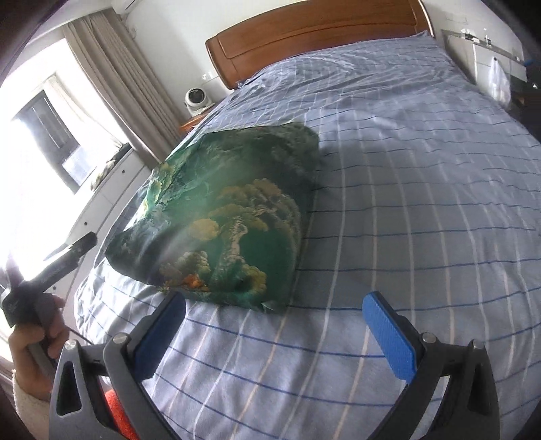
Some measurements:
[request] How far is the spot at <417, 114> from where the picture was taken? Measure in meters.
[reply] 0.38m
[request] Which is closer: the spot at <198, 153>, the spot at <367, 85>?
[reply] the spot at <198, 153>
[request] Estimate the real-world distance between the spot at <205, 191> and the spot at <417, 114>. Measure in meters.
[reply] 0.55m
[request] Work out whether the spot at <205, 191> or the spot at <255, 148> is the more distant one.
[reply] the spot at <255, 148>
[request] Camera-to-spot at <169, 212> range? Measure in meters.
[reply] 0.24m
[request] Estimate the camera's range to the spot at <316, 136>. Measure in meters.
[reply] 0.40m
